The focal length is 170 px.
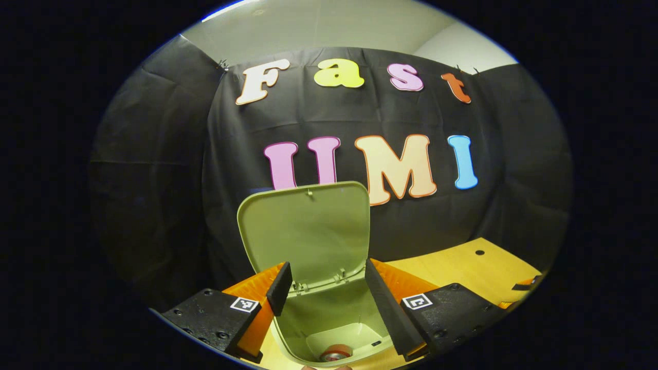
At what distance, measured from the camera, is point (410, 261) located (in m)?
0.634

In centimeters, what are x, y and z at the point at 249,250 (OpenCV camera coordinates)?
(-9.2, 8.2, 16.6)

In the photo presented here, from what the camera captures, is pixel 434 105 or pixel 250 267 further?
pixel 250 267

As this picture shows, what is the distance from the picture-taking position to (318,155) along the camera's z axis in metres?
0.596

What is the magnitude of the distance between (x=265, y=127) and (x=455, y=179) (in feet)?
2.869

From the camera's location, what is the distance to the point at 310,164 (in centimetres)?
60.5

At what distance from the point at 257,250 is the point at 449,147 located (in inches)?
31.94

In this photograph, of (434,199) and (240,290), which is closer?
(240,290)

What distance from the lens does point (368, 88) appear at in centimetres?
57.2

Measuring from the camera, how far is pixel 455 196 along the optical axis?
0.596m

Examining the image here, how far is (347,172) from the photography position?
0.605m

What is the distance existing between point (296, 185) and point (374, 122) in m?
0.419

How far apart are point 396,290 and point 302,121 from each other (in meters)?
0.649

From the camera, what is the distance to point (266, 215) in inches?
6.73

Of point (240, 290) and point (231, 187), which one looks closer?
point (240, 290)

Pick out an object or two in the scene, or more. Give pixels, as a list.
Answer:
- bin [329,318]
- red pop can [336,354]

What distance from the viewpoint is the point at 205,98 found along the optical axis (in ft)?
1.754

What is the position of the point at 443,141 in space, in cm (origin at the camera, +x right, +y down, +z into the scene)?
(51.7, -24.2, 57.6)
